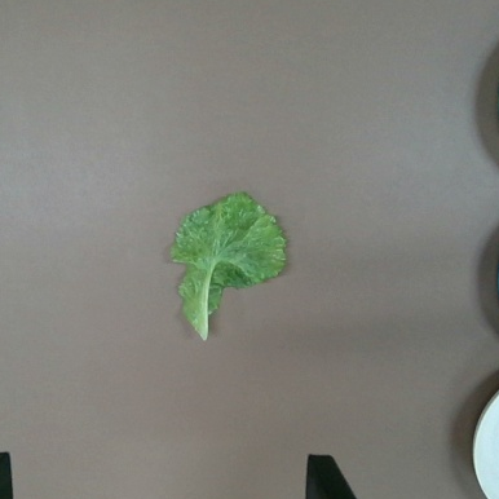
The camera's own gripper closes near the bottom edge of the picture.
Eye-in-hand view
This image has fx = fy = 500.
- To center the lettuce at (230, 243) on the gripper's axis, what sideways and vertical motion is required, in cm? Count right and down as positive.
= (5.6, -8.3)
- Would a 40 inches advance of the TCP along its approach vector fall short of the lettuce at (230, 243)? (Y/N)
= N.
